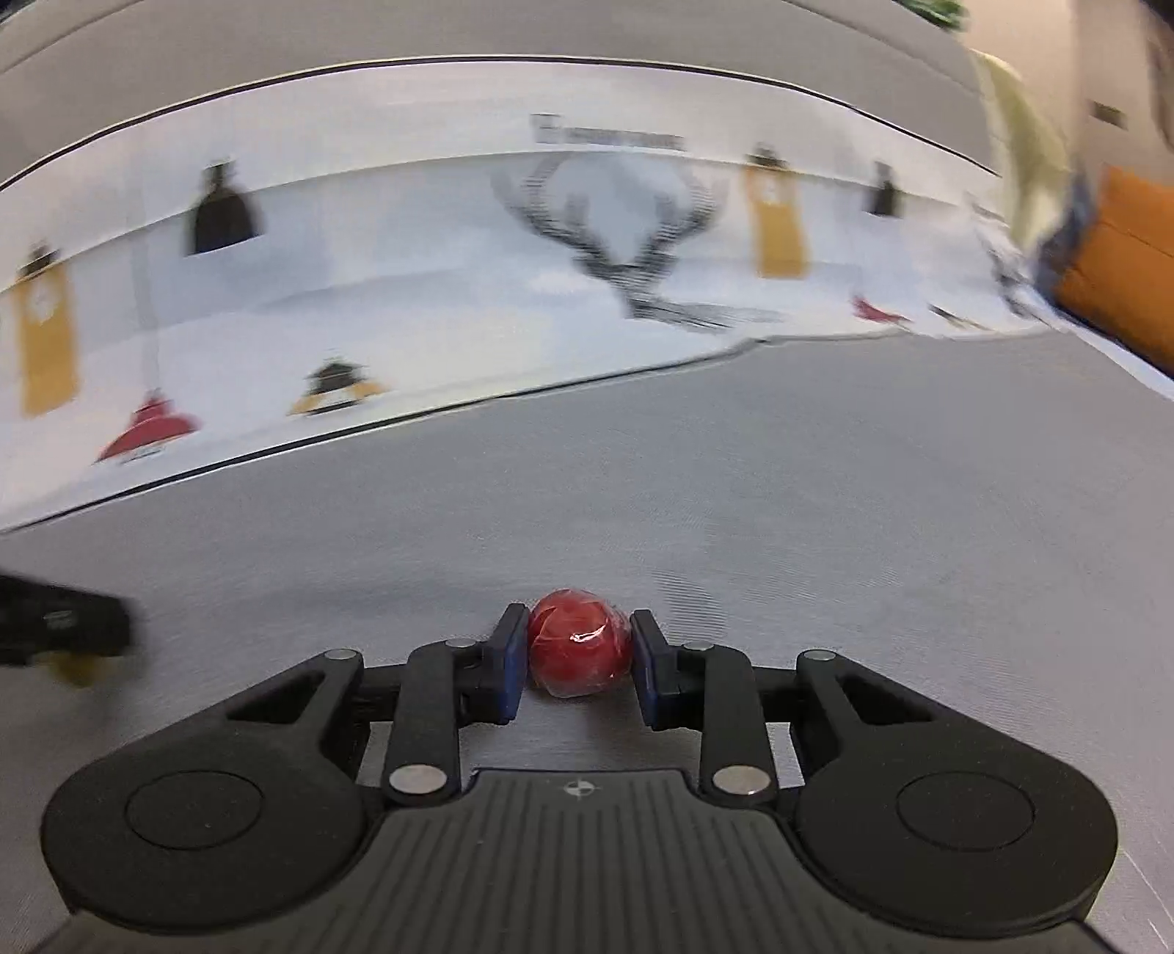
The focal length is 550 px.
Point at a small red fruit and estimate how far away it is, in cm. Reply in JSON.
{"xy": [580, 652], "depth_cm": 12.3}
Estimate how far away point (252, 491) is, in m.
0.226
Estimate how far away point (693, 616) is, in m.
0.168
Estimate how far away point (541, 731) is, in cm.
13.1
